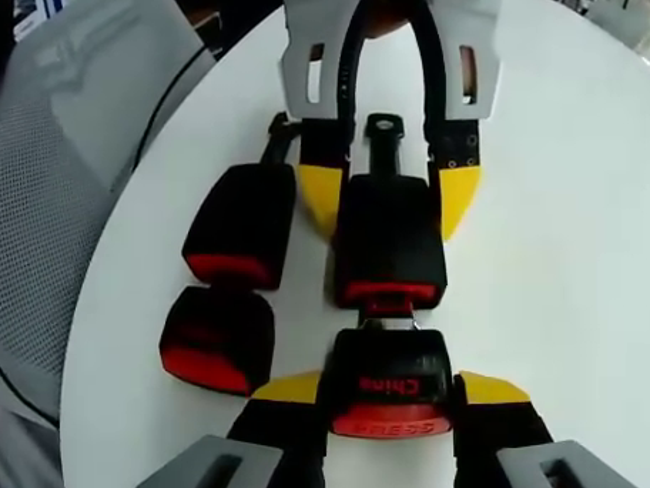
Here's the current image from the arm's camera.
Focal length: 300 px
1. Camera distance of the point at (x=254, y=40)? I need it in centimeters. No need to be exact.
37 cm
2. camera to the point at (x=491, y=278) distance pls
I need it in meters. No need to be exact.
0.15 m
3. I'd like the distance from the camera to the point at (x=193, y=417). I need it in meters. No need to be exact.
0.13 m
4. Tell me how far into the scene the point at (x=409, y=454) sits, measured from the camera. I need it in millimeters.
112 mm
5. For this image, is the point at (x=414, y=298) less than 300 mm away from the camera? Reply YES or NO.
YES
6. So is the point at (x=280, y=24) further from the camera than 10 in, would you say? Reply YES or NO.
YES
